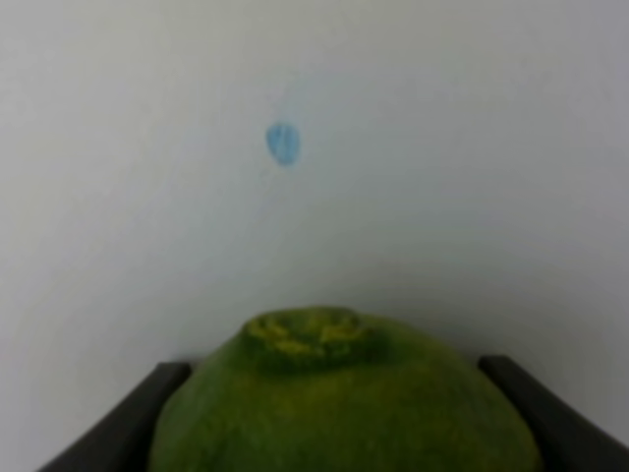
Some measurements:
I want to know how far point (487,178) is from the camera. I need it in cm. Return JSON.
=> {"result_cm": 11.6}
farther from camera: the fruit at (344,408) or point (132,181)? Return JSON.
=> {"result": "point (132,181)"}
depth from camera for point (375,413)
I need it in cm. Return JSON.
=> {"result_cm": 8.0}
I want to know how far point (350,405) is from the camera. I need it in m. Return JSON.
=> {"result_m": 0.081}
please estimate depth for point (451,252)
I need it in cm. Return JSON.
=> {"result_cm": 11.8}
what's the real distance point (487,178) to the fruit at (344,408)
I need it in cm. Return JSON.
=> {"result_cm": 5.8}
